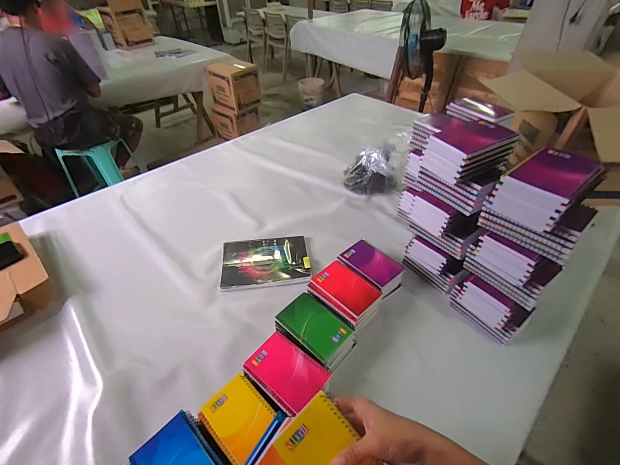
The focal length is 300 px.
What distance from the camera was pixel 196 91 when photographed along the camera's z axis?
2327mm

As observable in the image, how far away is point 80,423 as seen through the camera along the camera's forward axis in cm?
50.7

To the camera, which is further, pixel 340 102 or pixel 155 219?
pixel 340 102

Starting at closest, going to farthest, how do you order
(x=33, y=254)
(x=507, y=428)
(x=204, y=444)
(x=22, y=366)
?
(x=204, y=444), (x=507, y=428), (x=22, y=366), (x=33, y=254)

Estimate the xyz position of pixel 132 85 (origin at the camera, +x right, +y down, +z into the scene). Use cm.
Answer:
(-122.1, -101.0, 208.7)

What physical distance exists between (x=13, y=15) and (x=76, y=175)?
0.84m

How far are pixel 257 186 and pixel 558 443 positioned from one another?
1.45 metres

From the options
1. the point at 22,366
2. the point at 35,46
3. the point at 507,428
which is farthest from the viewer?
the point at 35,46

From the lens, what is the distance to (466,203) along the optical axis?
0.54 metres

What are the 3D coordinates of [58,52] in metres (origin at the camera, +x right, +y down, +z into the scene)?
(-1.172, -0.839, 1.419)

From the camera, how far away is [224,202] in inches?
37.52

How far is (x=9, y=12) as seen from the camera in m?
1.31

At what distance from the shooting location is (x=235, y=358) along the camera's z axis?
1.965ft

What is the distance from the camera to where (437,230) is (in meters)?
0.59

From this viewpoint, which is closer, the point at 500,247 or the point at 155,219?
the point at 500,247

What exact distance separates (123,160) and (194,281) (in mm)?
1675

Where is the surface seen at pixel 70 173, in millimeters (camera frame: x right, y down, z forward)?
(-1453, -356, 1841)

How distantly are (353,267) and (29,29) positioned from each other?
5.893 ft

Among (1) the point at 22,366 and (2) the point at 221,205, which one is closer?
(1) the point at 22,366

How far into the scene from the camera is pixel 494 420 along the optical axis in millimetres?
502

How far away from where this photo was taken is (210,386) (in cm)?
56.0

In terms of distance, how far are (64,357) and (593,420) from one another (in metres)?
1.85

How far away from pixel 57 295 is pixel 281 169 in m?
0.73
